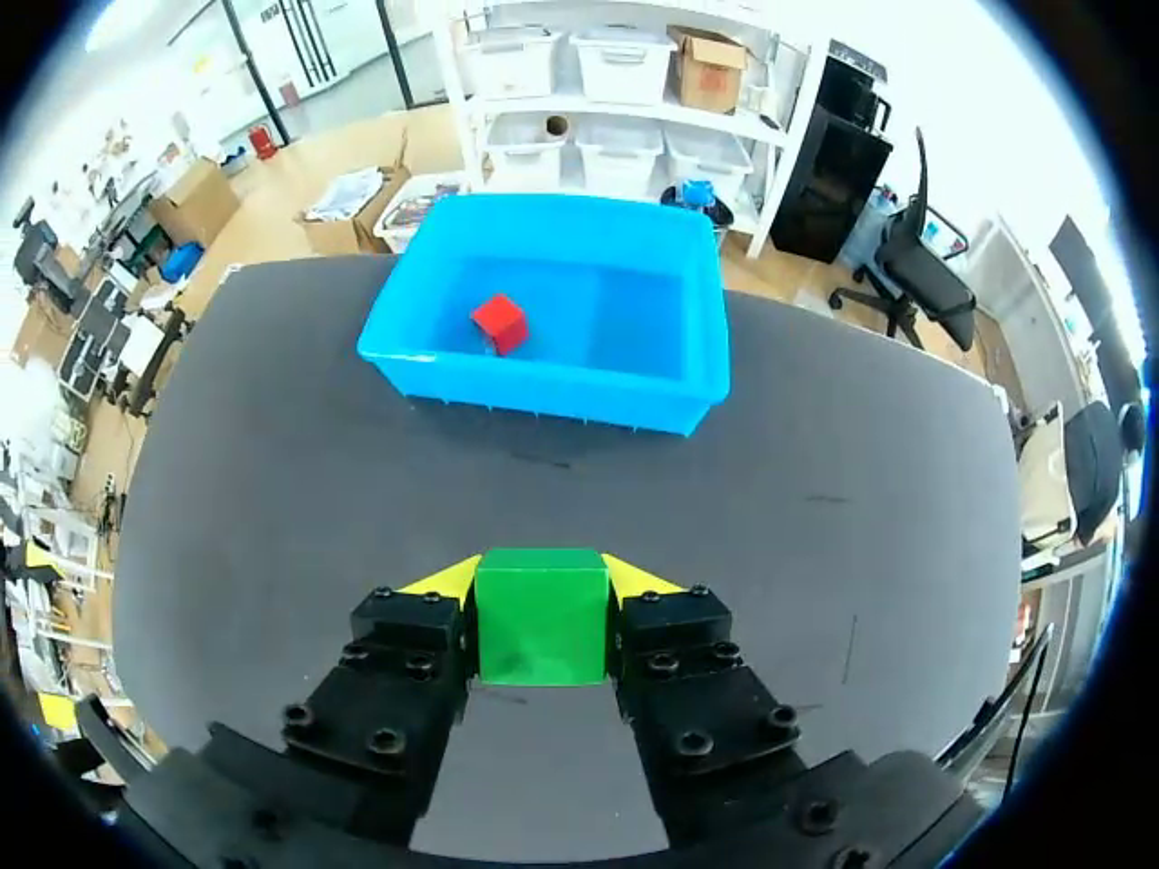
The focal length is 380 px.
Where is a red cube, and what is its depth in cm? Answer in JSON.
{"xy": [498, 324], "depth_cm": 26.0}
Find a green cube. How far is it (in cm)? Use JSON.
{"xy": [540, 618], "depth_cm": 8.6}
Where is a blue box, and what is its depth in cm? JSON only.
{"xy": [674, 388], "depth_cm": 19.2}
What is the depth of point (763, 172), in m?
1.09
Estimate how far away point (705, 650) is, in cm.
6.7
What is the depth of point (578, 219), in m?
0.28
